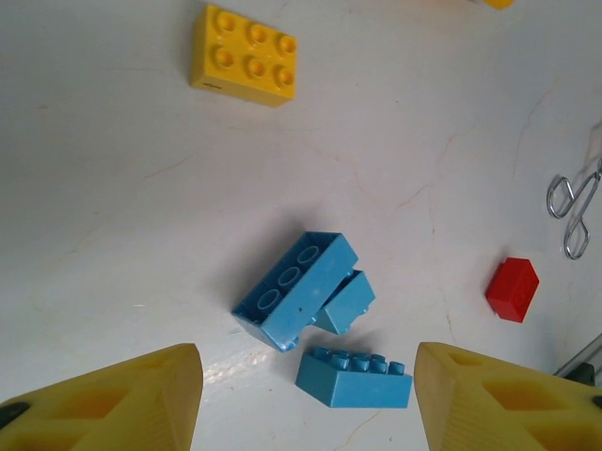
Approaching the blue lego @ [340, 378] to sweep it apart from the yellow lego @ [245, 60]: come at it from the left or right, in camera terms?
=> left
Which of the two gets the larger horizontal pixel coordinate, the blue lego @ [340, 378] or the yellow lego @ [245, 60]?
=> the blue lego
